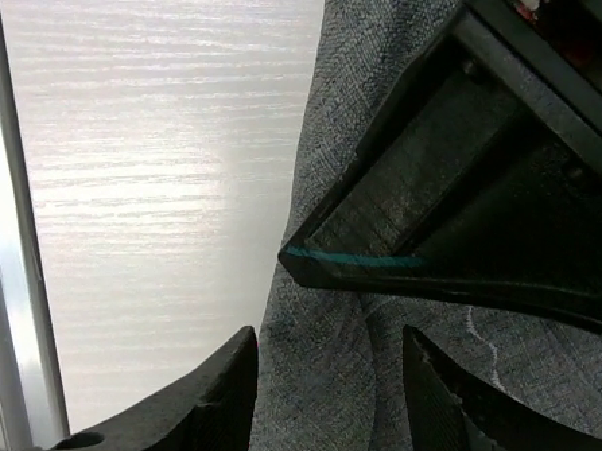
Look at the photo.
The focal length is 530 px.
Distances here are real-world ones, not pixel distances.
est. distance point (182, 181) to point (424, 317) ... 9.2 cm.
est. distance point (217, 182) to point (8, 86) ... 6.5 cm.
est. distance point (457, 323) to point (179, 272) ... 9.7 cm.
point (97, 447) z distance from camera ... 6.6 cm.
